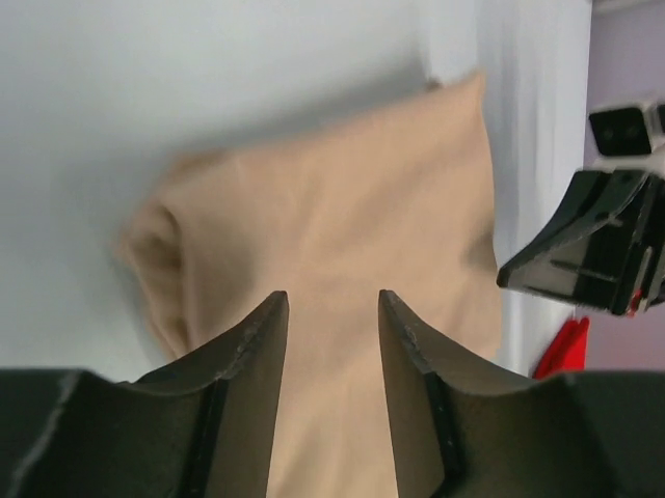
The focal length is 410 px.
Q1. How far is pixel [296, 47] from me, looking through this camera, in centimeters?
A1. Maybe 18.0 cm.

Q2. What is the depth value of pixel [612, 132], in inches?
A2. Around 12.2 in.

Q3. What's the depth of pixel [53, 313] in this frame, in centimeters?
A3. I'd say 12.3 cm.

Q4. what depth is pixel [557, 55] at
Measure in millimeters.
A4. Maybe 452 mm.

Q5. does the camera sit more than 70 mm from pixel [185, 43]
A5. yes

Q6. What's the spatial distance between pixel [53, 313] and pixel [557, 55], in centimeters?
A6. Just about 52.8 cm.

